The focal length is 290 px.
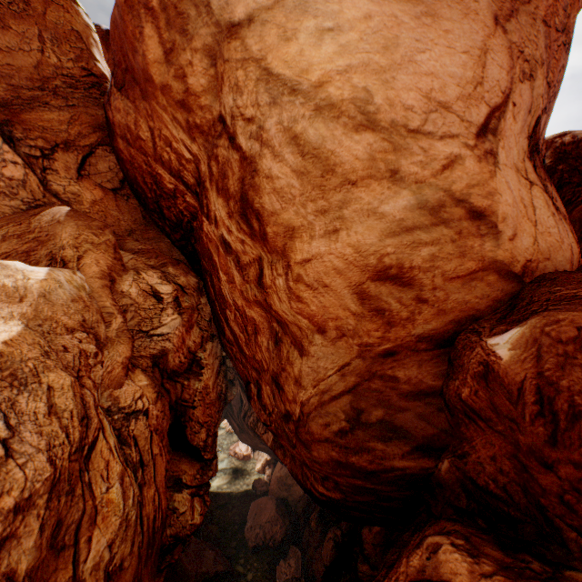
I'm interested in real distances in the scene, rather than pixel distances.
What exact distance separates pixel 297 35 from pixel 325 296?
6.62 metres

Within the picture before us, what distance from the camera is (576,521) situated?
6516 millimetres

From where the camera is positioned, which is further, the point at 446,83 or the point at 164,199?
the point at 164,199

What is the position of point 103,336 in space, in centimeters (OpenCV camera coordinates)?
(-604, 148, 937)

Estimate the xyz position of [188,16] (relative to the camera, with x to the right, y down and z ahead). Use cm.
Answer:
(-293, -786, 834)

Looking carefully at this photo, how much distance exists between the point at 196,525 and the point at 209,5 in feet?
60.8

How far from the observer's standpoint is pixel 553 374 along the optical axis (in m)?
6.40

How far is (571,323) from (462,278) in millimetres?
2379

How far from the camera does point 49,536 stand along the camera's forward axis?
521 cm

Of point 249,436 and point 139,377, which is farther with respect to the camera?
point 249,436

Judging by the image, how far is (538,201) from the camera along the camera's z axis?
918 centimetres

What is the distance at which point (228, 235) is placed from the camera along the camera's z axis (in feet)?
33.8

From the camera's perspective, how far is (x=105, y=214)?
1470cm

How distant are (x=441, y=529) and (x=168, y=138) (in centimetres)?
1599

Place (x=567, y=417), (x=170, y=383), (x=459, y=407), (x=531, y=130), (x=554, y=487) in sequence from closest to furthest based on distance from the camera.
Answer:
1. (x=567, y=417)
2. (x=554, y=487)
3. (x=459, y=407)
4. (x=531, y=130)
5. (x=170, y=383)

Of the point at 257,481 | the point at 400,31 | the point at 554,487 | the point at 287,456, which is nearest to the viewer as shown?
the point at 554,487

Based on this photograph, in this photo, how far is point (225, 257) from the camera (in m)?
11.1

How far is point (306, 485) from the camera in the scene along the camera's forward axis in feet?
43.1

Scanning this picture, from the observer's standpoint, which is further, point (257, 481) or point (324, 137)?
point (257, 481)

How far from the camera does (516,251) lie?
834cm

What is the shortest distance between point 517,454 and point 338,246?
696 centimetres

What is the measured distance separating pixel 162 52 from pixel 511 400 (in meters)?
14.2

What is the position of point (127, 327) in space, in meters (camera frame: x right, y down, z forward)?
(-5.74, 1.29, 10.23)
